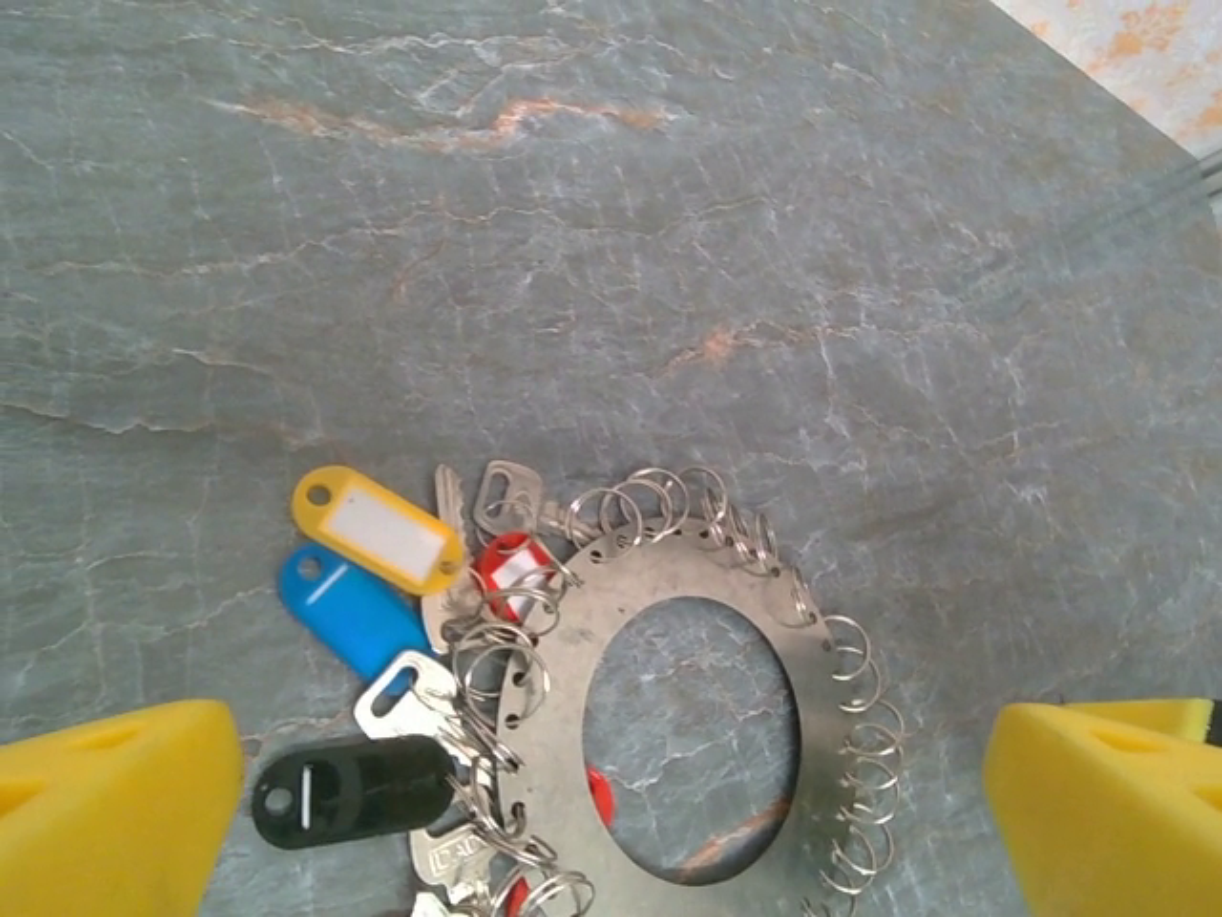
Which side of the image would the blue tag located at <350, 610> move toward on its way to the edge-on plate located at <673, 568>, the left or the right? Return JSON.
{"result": "right"}
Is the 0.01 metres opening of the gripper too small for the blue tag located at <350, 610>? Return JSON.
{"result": true}
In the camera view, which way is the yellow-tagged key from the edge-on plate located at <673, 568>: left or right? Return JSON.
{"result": "left"}
